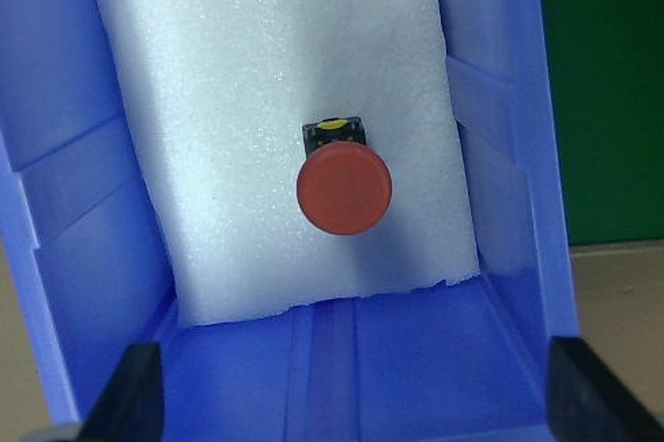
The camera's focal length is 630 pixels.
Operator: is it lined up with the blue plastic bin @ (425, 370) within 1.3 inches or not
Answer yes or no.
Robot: No
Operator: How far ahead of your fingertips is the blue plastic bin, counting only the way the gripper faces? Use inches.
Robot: 3.9 inches
